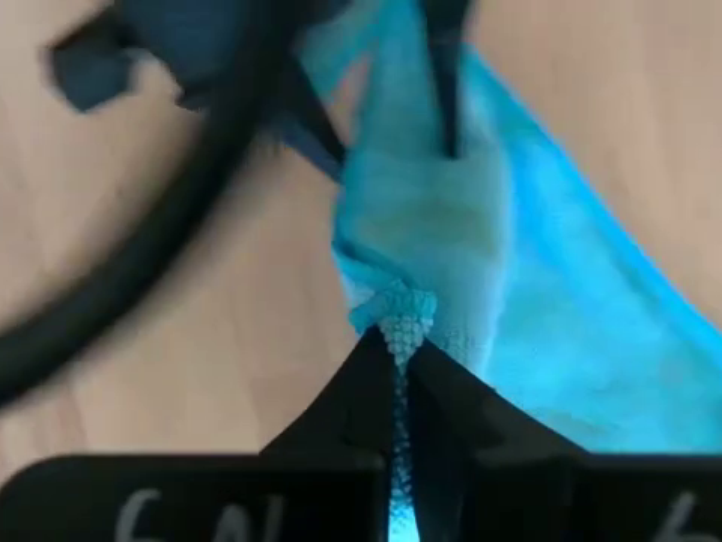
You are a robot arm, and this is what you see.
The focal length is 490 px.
Question: Between the teal towel at (397, 319) and point (643, 321), what's closest to the camera?
Answer: the teal towel at (397, 319)

Question: Give the 3D distance separating point (107, 92) and the teal towel at (397, 319).
Answer: 0.129 metres

Question: Give me the range from the camera to point (549, 199).
Answer: 0.244 metres

